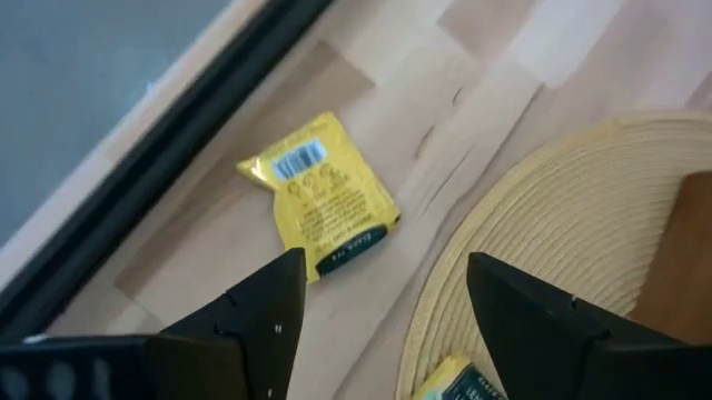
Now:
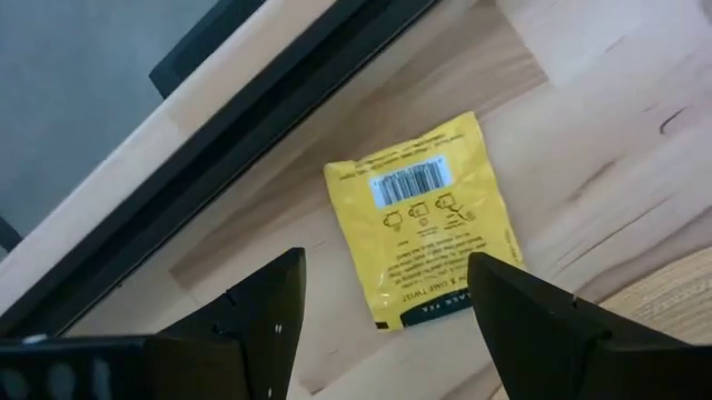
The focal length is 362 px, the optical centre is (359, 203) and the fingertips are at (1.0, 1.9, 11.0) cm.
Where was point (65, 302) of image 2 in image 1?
[15, 320]
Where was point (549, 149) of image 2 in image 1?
[387, 125]
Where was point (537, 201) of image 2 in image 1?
[392, 160]
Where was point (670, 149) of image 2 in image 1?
[463, 112]
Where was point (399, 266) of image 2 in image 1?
[307, 224]
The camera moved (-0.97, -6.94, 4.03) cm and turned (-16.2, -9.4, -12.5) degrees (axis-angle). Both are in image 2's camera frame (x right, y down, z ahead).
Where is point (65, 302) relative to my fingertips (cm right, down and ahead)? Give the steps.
In image 1: (15, 320)
Lens distortion: small
Corrected for the turn = (15, 320) rotated by (16.2, 9.4, 12.5) degrees = (115, 147)
Parallax in y = 147 - 302 = -155 px
Pixels from centre = 147 - 203 = -56 px
Depth = (focal length * move down - pixels from centre * move ahead) / parallax = (362 * (-6.94) - (-56) * 4.03) / (-155) = (-2512.28 - (-225.68)) / (-155) = -2286.6 / (-155) = 14.8 cm
Right of the camera ≈ -12.2 cm
Down from the camera ≈ 4.1 cm
Offset = (right, down, depth) - fingertips = (-12.2, 4.1, 14.8) - (1.0, 1.9, 11.0) = (-13.2, 2.2, 3.8) cm
Would closing now pinch that exact spot? no
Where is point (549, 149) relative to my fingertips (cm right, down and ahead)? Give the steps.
In image 1: (387, 125)
Lens distortion: small
Corrected for the turn = (387, 125) rotated by (16.2, 9.4, 12.5) degrees = (486, 20)
Parallax in y = 20 - 149 = -129 px
Pixels from centre = 20 - 203 = -183 px
Depth = (focal length * move down - pixels from centre * move ahead) / parallax = (362 * (-6.94) - (-183) * 4.03) / (-129) = (-2512.28 - (-737.49)) / (-129) = -1774.79 / (-129) = 13.8 cm
Right of the camera = (x - centre x) * depth / focal length = (549 - 359) * 13.8 / 362 = 7.2 cm
Down from the camera = (y - centre y) * depth / focal length = (149 - 203) * 13.8 / 362 = -2.1 cm
Offset = (right, down, depth) - fingertips = (7.2, -2.1, 13.8) - (1.0, 1.9, 11.0) = (6.2, -4.0, 2.8) cm
Would closing now pinch that exact spot? no
